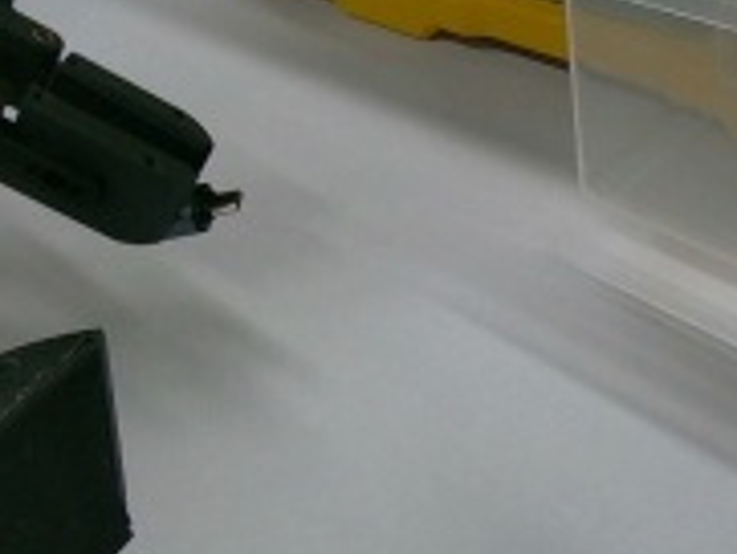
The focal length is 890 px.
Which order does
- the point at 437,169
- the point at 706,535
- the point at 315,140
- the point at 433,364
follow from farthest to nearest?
1. the point at 315,140
2. the point at 437,169
3. the point at 433,364
4. the point at 706,535

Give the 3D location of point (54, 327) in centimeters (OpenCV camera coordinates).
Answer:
(-9.0, 1.5, 26.9)

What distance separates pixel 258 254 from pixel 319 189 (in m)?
0.034

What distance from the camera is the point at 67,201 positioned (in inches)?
8.27

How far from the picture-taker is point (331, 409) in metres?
0.221

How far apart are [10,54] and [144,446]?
10.0 centimetres

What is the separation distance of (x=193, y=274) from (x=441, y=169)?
0.085m

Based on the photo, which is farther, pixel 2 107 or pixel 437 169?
pixel 437 169

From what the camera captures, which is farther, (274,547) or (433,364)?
(433,364)

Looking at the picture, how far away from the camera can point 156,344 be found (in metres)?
0.253

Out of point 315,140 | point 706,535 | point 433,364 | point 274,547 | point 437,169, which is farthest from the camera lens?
point 315,140

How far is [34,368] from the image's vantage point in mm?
83

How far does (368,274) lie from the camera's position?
0.844 ft

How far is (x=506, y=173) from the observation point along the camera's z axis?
280 millimetres

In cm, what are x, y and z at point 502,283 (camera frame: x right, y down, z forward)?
(3.8, 0.2, 24.2)

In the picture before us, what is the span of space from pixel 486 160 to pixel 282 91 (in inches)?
3.92

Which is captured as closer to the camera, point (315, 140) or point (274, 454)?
point (274, 454)

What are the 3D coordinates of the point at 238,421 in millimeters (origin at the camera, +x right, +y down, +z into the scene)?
(-32, 36, 225)

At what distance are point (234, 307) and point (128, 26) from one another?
21.6 cm

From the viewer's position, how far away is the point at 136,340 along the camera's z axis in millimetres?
257

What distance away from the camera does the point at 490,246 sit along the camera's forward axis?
0.255 m

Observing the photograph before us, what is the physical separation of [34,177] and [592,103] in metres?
0.127

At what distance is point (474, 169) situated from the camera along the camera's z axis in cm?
28.5
